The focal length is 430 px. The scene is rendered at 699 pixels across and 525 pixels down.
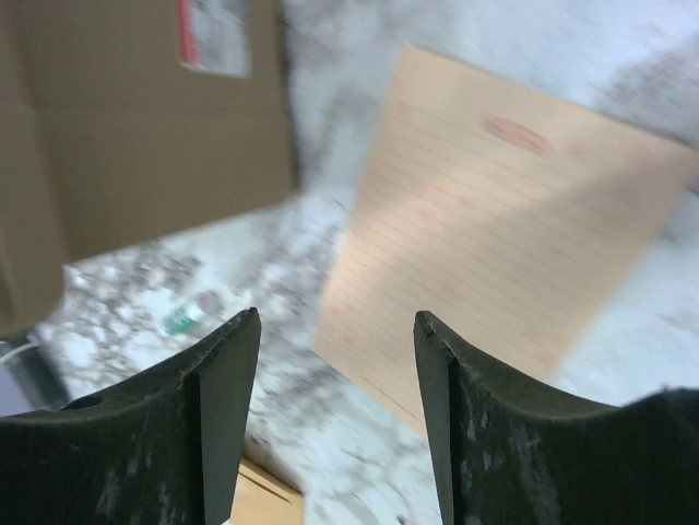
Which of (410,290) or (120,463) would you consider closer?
(120,463)

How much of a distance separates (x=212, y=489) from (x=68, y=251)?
106 millimetres

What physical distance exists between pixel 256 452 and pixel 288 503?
0.054 meters

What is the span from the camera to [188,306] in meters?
0.395

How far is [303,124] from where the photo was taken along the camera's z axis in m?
0.266

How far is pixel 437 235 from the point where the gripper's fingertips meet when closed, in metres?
0.107

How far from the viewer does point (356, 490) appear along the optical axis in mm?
331

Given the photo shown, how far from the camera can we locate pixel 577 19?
174 millimetres

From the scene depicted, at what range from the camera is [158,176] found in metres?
0.187

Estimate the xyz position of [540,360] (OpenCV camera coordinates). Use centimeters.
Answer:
(9.7, 4.9, 22.1)

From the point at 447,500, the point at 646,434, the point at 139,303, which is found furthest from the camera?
the point at 139,303

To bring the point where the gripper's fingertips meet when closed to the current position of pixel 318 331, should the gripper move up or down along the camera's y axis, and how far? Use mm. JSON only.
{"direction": "down", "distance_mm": 28}

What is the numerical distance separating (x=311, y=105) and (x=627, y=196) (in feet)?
0.575

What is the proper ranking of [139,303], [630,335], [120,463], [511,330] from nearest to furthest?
[120,463]
[630,335]
[511,330]
[139,303]

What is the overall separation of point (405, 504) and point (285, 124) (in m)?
0.273

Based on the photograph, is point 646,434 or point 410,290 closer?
point 646,434

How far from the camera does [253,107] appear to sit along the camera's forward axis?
23.4 centimetres

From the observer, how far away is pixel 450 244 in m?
0.232

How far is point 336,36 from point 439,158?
0.091 m

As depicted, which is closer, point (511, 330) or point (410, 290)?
point (511, 330)

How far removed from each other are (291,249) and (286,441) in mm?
174

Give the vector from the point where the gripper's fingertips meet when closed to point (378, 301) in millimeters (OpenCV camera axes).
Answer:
(22, 3, 121)

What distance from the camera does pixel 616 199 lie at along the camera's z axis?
18.3 cm

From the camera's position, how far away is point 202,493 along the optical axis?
9.4cm

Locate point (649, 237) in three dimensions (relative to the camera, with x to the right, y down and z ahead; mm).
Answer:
(126, -12, 180)

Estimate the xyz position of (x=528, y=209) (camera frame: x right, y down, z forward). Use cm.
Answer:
(8.4, -2.7, 20.5)

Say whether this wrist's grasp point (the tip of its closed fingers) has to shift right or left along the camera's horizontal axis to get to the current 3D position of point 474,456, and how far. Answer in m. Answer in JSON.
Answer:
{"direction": "right", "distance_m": 0.028}
